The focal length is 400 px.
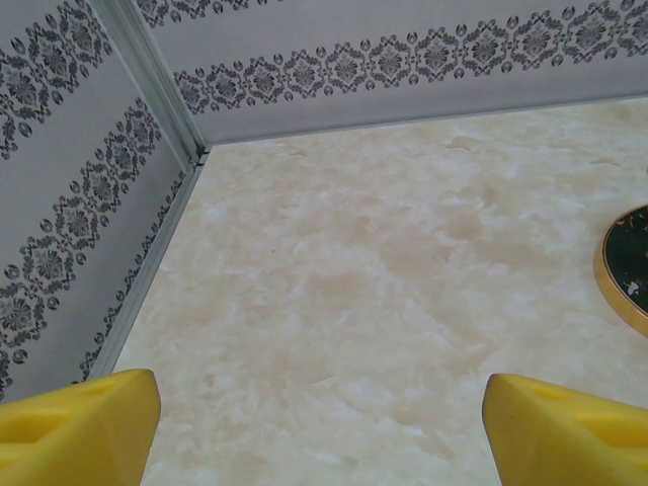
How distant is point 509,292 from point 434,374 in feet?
0.35

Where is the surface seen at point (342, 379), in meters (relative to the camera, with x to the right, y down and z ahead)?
(0.022, 0.114, 0.341)

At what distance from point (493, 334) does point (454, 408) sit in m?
0.07

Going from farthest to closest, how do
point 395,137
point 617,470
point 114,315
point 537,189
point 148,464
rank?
1. point 395,137
2. point 114,315
3. point 537,189
4. point 148,464
5. point 617,470

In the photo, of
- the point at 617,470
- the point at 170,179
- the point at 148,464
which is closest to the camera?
the point at 617,470

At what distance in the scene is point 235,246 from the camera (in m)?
0.47

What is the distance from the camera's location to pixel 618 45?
48.3cm

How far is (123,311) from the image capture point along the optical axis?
1.646 ft

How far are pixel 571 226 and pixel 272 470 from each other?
35.4 cm

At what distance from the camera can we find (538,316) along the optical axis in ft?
1.11

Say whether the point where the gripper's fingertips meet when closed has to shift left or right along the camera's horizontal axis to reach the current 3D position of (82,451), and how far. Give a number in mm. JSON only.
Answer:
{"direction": "left", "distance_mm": 40}

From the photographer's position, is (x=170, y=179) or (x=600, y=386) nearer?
(x=600, y=386)

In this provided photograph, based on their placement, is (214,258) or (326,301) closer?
(326,301)

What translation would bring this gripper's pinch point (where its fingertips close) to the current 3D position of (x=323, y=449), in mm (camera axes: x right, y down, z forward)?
(4, 123, 214)

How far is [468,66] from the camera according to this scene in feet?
1.72

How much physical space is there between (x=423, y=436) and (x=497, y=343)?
10.0 cm

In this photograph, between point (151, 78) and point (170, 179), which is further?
point (170, 179)

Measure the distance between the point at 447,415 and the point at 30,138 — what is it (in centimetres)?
46.8

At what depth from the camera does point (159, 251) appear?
51.1 cm

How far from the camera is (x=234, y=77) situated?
22.56 inches

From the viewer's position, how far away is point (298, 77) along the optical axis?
1.849 ft

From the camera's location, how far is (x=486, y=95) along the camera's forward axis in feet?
1.80

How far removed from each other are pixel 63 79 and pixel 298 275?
0.34 m

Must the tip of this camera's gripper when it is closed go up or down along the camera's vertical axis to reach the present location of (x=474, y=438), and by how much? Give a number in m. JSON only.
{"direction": "down", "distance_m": 0.107}

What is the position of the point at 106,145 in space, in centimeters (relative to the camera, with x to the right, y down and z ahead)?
(-26.7, -12.8, 50.1)

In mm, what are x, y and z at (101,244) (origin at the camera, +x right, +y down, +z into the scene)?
(-265, -2, 487)

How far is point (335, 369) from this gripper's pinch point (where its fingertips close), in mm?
265
